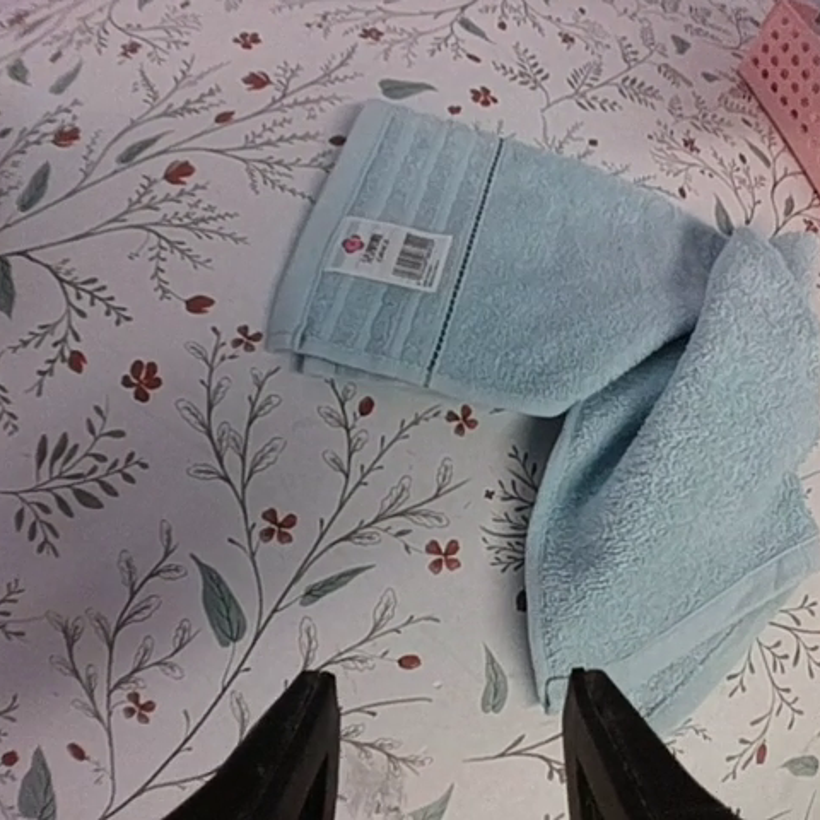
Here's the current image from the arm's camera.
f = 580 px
1. Pushed sideways the short way to the frame's border, which border does the light blue towel at (549,289) hit, right or left?
Right
2. If you read the photo like a line of Hebrew text, does the light blue towel at (549,289) come after or before the middle?
Before
